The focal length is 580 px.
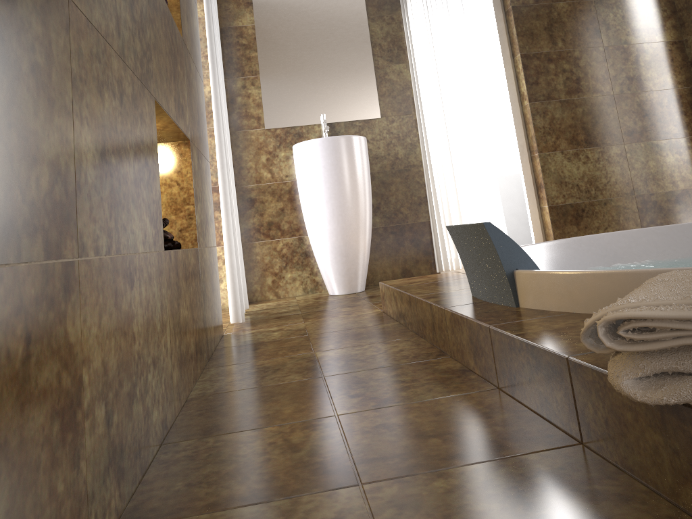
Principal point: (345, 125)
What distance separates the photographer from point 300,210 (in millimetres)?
3719

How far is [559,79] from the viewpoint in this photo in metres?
4.11

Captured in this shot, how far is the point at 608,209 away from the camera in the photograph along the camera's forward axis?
396cm

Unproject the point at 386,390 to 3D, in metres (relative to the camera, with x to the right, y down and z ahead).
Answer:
(0.09, 0.58, 1.28)

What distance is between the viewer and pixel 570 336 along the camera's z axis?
1.01 m

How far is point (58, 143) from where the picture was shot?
2.34 feet

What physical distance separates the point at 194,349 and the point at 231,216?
105 centimetres

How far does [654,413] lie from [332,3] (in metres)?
3.56

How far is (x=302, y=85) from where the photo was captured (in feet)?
12.7

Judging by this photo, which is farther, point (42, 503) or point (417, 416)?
point (417, 416)

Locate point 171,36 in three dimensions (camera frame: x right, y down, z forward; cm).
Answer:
(-52, -27, 175)

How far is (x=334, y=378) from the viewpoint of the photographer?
1442 mm

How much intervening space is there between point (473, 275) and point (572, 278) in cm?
41

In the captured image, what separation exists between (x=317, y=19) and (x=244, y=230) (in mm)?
1481

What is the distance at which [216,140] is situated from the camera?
8.81 ft

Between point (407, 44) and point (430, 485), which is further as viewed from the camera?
point (407, 44)

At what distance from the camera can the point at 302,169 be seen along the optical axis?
3.43 meters

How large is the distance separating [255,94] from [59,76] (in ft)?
10.2

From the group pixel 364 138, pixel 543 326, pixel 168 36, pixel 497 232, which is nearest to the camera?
pixel 543 326

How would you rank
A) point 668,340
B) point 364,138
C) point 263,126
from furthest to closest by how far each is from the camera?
1. point 263,126
2. point 364,138
3. point 668,340

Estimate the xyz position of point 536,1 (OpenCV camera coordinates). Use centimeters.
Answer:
(137, -89, 421)

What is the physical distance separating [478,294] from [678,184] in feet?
10.2

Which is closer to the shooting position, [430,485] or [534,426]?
[430,485]
